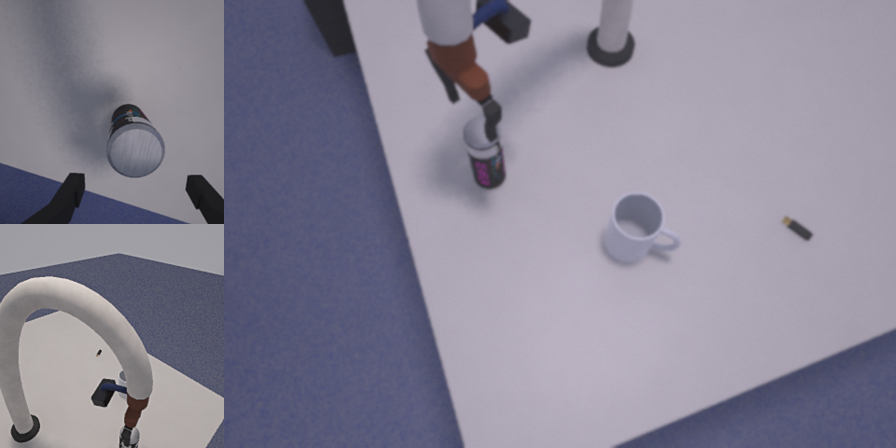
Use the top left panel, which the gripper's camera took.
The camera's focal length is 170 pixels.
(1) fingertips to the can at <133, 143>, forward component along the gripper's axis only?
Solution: Approx. 1.2 in.
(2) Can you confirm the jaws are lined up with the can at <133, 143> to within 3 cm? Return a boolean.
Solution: True
